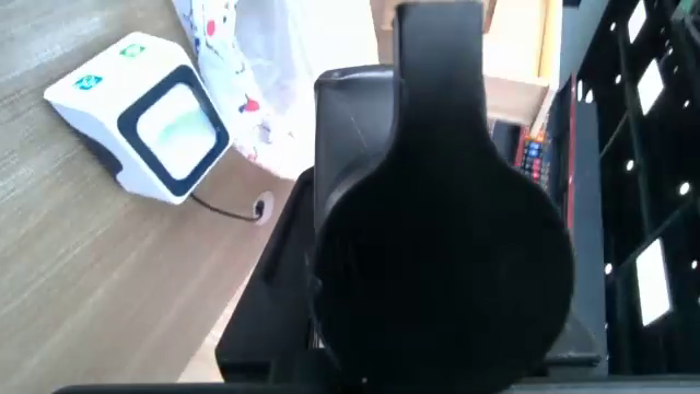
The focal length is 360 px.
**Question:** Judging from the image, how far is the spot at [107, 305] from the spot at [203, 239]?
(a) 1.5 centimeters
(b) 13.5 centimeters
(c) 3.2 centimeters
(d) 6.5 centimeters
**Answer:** b

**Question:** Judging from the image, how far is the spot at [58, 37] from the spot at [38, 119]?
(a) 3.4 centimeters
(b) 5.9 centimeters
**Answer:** b

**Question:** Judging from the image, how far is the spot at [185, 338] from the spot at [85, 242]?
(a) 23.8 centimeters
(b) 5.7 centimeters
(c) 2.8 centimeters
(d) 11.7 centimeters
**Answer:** a

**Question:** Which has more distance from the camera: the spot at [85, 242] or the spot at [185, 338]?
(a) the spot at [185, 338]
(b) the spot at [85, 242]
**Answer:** a

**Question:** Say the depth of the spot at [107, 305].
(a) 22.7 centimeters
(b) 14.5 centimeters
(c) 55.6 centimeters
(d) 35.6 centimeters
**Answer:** d

